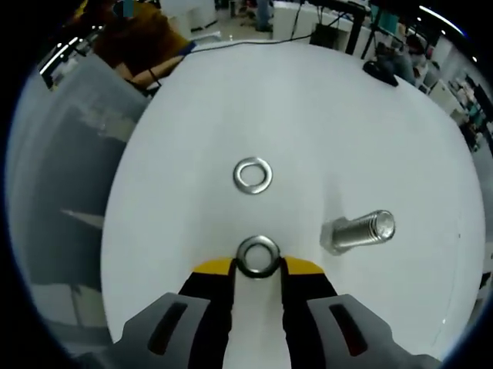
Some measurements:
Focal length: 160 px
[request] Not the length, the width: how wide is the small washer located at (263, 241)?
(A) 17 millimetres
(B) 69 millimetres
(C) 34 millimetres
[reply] C
